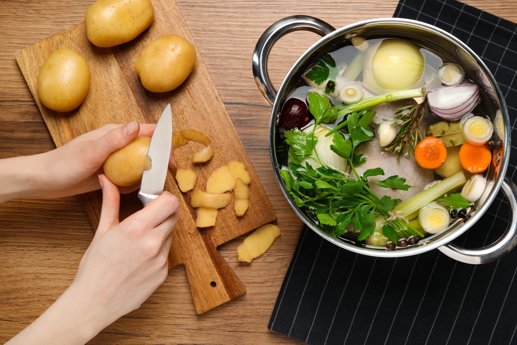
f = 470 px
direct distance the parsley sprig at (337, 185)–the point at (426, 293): 210 mm.
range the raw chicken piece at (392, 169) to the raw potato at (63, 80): 399 mm.
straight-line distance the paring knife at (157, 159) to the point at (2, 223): 256 mm.
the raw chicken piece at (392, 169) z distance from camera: 524 mm.
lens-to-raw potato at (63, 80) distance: 563 mm.
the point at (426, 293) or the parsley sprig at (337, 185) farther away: The point at (426, 293).
